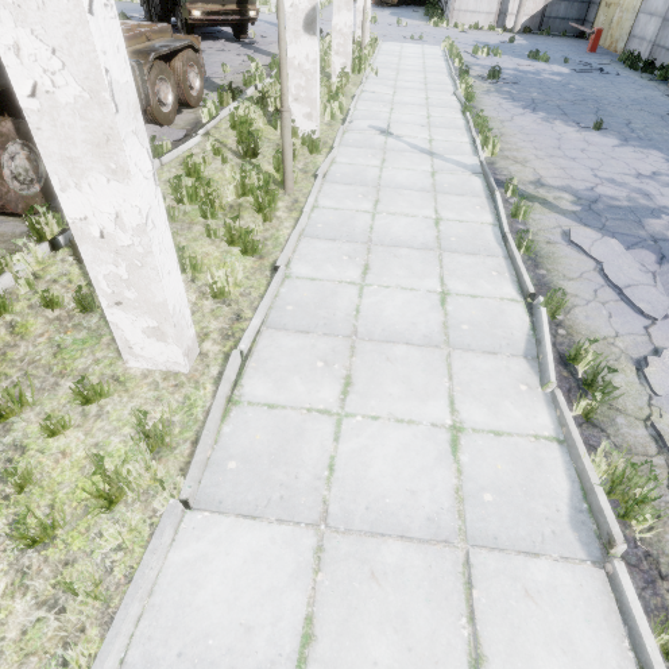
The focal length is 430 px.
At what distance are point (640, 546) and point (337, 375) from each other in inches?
106

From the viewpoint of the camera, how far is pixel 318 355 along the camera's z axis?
4.42 meters

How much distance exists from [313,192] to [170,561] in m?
5.59

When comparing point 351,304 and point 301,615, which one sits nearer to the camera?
point 301,615

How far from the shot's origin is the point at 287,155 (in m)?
6.83

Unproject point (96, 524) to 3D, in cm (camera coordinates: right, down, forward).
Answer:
(-164, 130, 318)

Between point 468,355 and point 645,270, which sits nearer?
point 468,355

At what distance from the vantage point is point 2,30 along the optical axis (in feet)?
7.99

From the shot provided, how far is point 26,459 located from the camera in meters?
3.55

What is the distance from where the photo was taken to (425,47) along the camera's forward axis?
19833 mm

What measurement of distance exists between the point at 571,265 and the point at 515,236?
2.79 feet

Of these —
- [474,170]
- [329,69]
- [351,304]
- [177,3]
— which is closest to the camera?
[351,304]

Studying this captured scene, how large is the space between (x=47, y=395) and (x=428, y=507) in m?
3.39

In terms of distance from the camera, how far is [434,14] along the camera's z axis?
30.0 metres

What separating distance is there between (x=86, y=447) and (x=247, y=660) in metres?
2.04

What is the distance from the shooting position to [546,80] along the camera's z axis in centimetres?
1531

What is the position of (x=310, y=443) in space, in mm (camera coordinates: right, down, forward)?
(-182, 892, 3668)

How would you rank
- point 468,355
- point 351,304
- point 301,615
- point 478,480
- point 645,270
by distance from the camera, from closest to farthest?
point 301,615 → point 478,480 → point 468,355 → point 351,304 → point 645,270

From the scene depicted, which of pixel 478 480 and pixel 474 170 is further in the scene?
pixel 474 170

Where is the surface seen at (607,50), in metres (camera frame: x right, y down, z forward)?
(15.15, -15.73, 22.14)

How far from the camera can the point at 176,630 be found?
268 centimetres

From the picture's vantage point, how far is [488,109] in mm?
11779

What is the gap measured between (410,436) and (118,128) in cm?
311
